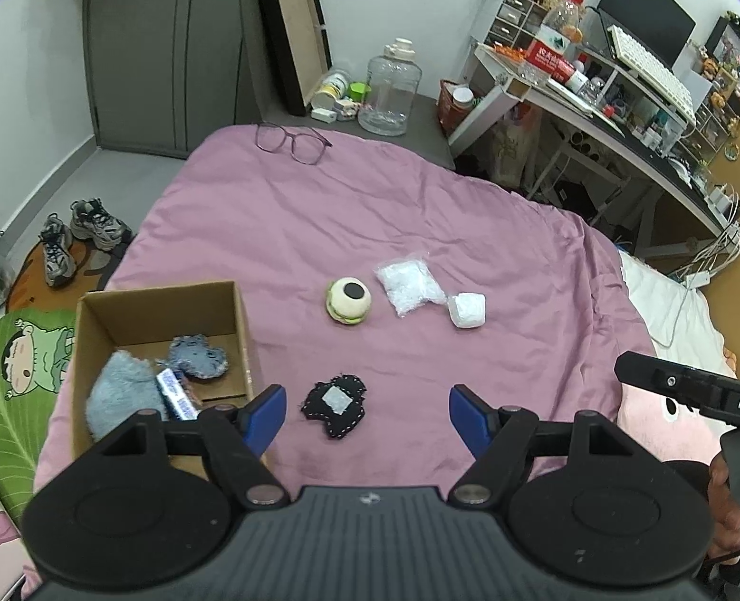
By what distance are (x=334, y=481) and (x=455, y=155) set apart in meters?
0.836

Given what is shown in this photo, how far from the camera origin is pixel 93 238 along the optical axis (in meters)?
0.855

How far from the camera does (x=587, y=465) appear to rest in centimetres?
5.8

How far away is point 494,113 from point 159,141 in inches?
50.15

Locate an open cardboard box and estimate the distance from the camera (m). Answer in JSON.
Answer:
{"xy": [158, 303], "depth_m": 0.284}

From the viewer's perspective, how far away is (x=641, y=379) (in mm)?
156

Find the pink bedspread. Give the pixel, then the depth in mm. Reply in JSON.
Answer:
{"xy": [420, 208], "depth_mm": 566}

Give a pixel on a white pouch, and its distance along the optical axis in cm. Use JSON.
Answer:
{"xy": [466, 310], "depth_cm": 42.6}

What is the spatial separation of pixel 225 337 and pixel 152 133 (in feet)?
4.245

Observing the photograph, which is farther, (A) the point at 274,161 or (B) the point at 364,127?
(B) the point at 364,127

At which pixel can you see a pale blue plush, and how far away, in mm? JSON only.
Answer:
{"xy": [123, 389], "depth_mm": 228}

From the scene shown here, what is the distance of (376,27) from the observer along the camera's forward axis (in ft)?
2.733

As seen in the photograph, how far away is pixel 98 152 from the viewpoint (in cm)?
113.4

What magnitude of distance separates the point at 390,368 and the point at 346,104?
2.148 ft

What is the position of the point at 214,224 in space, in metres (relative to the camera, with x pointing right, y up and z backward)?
(-0.213, 0.106, -0.446)

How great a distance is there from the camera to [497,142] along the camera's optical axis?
924mm

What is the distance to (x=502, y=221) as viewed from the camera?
1.953ft

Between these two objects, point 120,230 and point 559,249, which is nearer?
point 559,249

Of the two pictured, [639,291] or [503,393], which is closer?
[503,393]

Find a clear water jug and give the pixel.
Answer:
(390, 94)

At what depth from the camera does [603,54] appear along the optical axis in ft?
2.017

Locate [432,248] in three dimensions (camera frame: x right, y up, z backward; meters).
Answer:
(0.093, 0.077, -0.516)

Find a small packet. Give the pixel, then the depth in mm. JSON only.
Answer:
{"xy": [175, 393], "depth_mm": 260}
